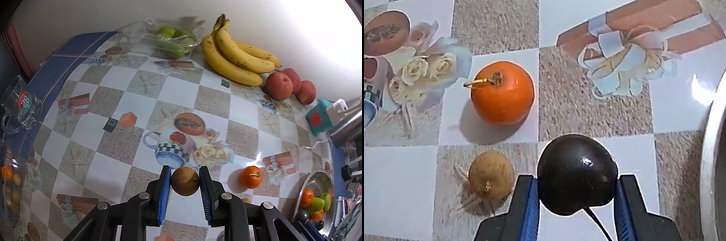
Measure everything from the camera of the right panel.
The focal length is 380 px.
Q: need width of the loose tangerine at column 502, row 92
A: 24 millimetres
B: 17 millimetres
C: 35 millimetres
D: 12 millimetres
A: C
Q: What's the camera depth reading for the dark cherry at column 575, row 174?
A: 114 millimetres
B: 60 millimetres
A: A
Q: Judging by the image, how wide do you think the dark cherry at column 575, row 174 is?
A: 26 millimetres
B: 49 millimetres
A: A
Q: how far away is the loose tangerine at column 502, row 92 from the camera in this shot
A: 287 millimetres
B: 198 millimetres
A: B
